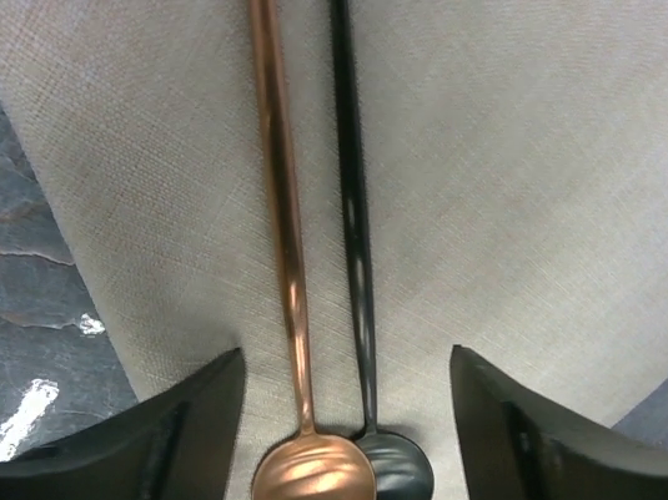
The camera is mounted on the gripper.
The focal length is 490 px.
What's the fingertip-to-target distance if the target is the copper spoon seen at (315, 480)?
The copper spoon seen at (315, 480) is 2.4 in away.
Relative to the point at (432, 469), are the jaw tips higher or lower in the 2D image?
In the 2D image, the jaw tips appear higher than the point at (432, 469).
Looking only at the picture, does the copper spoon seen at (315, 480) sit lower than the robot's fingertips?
Yes.
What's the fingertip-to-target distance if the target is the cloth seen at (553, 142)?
The cloth seen at (553, 142) is 3.7 in away.
